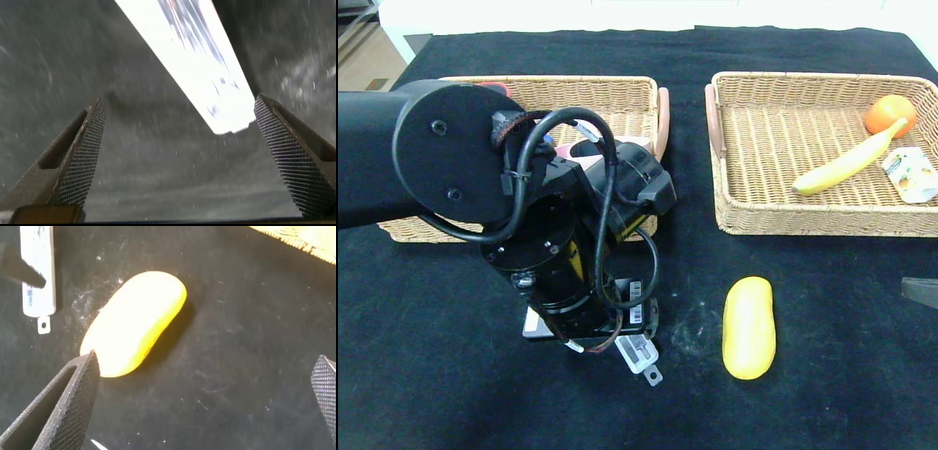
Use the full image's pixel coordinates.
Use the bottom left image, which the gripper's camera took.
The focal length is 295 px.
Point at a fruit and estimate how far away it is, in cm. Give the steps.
Location: (137, 320)
Endpoints: (107, 303), (157, 339)
Span in pixels = sqrt((157 - 107)**2 + (339 - 303)**2) = 62 px
Actual span ~ 6.0 cm
Depth = focal length * actual span / span in pixels = 295 * 6.0 / 62 = 28.5 cm
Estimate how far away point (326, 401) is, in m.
0.114
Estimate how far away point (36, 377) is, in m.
0.343
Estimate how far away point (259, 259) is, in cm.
28.0
